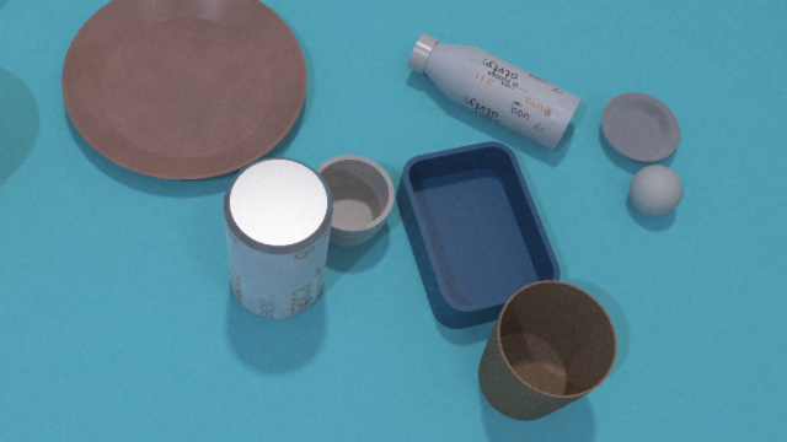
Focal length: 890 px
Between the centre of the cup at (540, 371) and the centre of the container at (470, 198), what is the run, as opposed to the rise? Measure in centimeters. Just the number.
10.8
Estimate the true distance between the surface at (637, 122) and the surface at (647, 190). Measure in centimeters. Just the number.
8.7
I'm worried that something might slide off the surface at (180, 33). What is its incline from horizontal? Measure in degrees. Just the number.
0
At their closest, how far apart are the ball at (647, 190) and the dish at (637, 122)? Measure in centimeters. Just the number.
0.8
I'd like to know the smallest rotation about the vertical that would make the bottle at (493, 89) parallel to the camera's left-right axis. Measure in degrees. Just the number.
27
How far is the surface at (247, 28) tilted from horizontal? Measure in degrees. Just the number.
30
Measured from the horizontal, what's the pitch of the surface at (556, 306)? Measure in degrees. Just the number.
86
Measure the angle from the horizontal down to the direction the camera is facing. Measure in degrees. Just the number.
63
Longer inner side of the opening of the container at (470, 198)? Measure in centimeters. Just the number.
11.7
